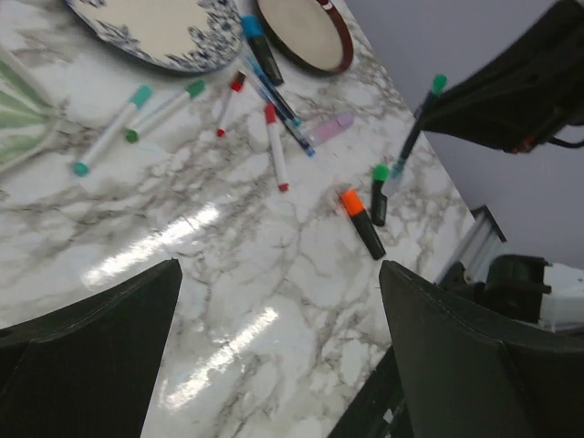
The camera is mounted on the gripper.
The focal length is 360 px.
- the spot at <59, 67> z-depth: 33.1 cm
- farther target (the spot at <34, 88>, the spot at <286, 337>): the spot at <286, 337>
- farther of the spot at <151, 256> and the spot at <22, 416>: the spot at <151, 256>
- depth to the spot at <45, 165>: 29.7 cm
